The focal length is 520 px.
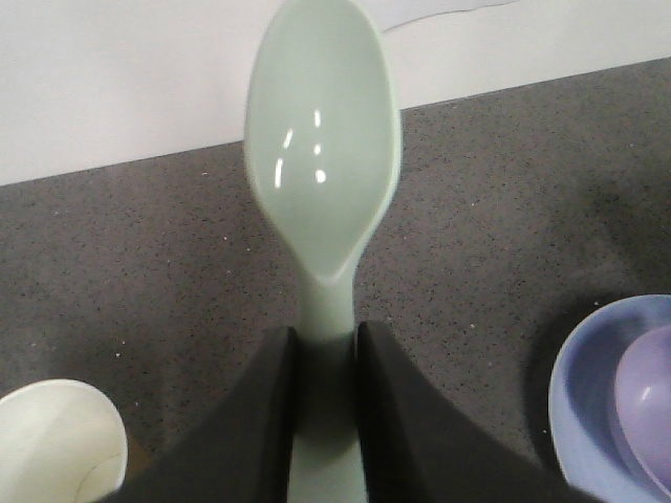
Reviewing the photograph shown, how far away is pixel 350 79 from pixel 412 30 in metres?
0.422

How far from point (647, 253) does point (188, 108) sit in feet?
1.444

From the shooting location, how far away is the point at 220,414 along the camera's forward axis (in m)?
0.081

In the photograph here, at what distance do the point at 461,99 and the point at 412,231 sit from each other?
189mm

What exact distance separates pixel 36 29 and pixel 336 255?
391mm

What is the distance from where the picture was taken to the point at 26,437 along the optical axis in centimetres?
29.3

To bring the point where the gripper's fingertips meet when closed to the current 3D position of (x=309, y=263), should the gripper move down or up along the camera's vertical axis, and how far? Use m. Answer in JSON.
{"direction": "up", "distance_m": 0.023}

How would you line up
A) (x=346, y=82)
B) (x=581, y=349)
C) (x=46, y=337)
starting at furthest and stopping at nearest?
(x=46, y=337)
(x=581, y=349)
(x=346, y=82)

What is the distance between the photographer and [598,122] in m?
0.557

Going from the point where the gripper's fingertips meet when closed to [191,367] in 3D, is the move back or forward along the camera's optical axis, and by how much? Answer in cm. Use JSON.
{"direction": "forward", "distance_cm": 29.0}

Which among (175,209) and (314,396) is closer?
(314,396)

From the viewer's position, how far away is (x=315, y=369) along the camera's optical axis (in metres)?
0.107

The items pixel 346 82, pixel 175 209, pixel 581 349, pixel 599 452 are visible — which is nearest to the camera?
pixel 346 82

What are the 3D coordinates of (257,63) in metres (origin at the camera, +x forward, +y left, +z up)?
(0.106, 0.014, 0.034)

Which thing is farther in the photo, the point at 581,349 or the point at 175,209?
the point at 175,209

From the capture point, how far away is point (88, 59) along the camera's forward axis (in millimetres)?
421

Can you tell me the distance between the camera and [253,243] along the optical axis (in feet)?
1.553

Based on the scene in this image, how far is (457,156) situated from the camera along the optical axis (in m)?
0.531

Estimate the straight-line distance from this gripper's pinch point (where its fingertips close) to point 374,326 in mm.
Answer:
15

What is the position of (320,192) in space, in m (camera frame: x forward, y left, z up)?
(0.107, 0.001, 0.008)

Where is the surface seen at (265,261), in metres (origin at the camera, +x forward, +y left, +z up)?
(0.464, 0.052, -0.027)

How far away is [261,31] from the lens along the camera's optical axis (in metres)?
0.445

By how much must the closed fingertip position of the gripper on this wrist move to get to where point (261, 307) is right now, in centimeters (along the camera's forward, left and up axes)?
(31.8, 5.3, -3.5)

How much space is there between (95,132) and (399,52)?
0.979 feet

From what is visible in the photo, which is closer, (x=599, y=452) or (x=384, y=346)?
(x=384, y=346)

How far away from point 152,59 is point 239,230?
0.164 m

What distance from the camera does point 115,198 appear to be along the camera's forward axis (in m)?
0.500
